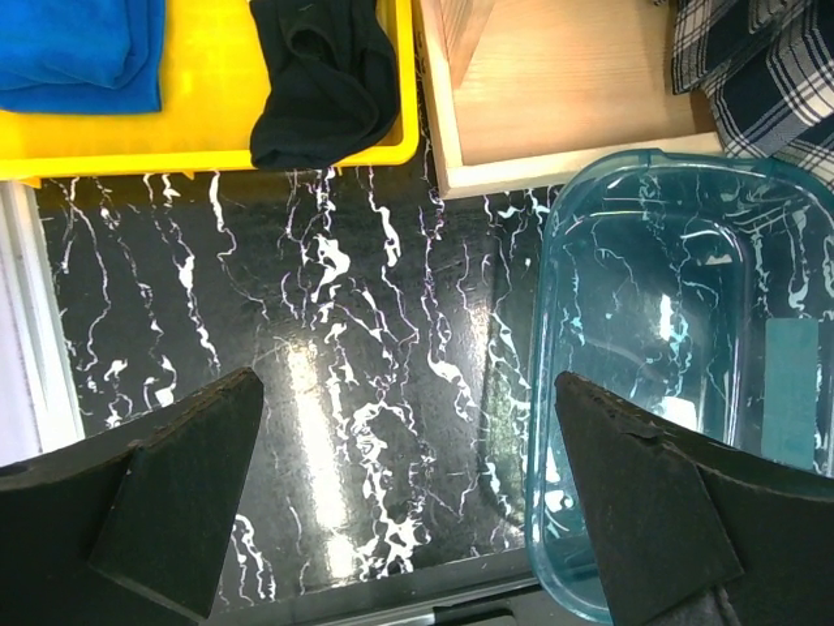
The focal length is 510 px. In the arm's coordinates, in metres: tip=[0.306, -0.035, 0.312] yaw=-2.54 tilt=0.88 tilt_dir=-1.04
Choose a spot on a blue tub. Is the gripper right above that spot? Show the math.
Blue tub: pixel (678, 365)
Where the gripper would land: (387, 341)
Error right in the picture ~ 0.272 m
Error up in the picture ~ -0.019 m
Picture right, in the arm's axes = (cos(yaw), sin(yaw)) = (cos(-2.54), sin(-2.54)) = (-0.824, -0.566)
Picture up, in the arm's axes = (-sin(yaw), cos(yaw)) = (0.566, -0.824)
Move = error right * picture right + error up * picture up = 0.272 * (-0.824, -0.566) + (-0.019) * (0.566, -0.824) = (-0.235, -0.138) m
New position = tip + move = (0.306, -0.035) + (-0.235, -0.138) = (0.071, -0.173) m
Distance to move = sqrt((-0.235)**2 + (-0.138)**2) = 0.273 m
Lined up (within 0.02 m)? 0.273 >= 0.02, so no
